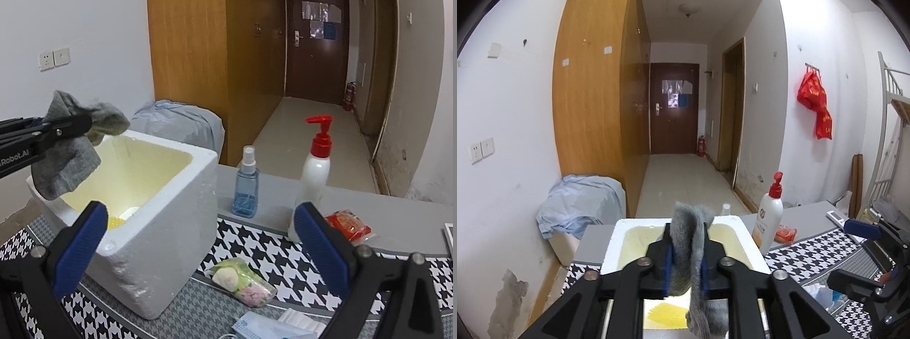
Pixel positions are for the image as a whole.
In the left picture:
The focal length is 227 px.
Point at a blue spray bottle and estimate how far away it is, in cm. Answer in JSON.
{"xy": [244, 182], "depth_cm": 35.1}
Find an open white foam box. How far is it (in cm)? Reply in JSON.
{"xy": [159, 240], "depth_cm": 18.5}
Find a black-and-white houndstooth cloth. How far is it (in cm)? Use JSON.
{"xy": [274, 252], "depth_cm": 30.0}
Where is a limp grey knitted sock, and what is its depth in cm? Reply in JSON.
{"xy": [67, 164], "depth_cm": 17.5}
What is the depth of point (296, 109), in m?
3.06
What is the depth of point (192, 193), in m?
0.22
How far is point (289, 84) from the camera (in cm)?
352.7
